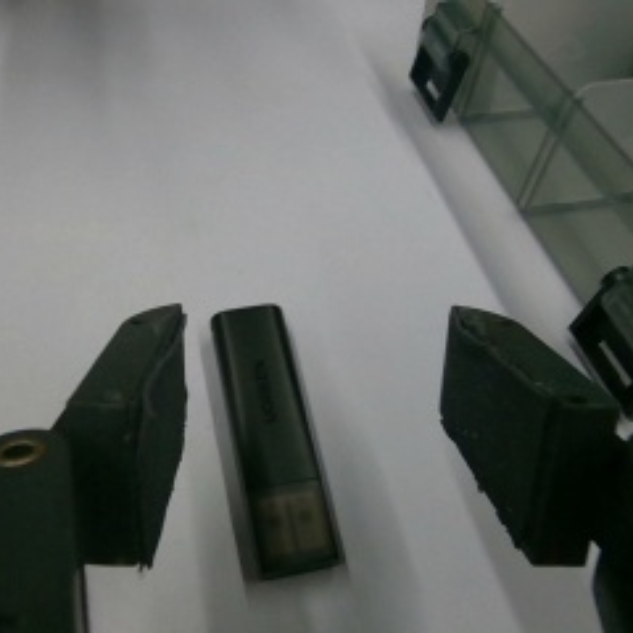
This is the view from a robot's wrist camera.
(1) Quick check: width of the small black USB stick? Answer in mm.
Solution: 15
(2) Okay, and how long is the small black USB stick? Answer in mm.
Solution: 62
